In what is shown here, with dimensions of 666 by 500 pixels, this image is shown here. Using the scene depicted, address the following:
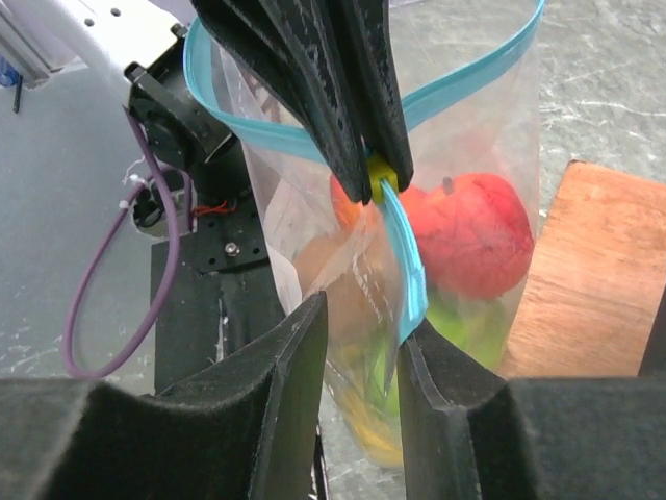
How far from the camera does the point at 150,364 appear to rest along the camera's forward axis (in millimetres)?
379

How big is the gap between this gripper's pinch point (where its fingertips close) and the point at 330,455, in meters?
0.213

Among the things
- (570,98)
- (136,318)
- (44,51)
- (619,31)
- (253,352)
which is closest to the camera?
(253,352)

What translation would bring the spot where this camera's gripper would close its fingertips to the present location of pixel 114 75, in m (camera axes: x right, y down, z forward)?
(-0.161, -0.140, 0.181)

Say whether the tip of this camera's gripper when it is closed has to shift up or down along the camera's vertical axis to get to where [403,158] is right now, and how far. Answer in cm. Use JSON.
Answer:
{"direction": "up", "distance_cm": 4.3}

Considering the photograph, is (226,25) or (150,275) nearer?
(226,25)

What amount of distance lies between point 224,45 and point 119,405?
0.425ft

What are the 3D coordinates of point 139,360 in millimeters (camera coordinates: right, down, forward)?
(-156, 90, 383)

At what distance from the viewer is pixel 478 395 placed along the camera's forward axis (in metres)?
0.070

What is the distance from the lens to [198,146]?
345 mm

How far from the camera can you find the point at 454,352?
0.305 ft

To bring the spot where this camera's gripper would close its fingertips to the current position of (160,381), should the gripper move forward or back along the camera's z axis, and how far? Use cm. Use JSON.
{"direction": "forward", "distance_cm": 21.6}

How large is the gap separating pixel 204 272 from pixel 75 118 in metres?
0.303

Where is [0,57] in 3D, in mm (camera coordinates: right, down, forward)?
(-424, -246, 615)

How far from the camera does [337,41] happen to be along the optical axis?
0.107 m

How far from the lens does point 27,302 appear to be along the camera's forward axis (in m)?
0.436

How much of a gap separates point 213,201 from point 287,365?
0.365 m

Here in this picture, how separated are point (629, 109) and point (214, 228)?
41.8cm

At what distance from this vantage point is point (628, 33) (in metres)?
0.471

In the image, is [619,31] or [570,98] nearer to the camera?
[570,98]

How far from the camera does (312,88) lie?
111mm

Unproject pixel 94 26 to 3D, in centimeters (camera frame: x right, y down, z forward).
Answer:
(-15.9, -14.9, 31.5)

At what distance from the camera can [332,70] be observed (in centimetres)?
10.8

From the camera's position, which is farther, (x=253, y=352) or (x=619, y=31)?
(x=619, y=31)

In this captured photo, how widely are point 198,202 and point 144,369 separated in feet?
0.519

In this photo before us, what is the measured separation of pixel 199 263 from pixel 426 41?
36.4cm

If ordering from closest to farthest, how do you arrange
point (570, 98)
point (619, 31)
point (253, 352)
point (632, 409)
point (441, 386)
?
point (632, 409)
point (441, 386)
point (253, 352)
point (570, 98)
point (619, 31)
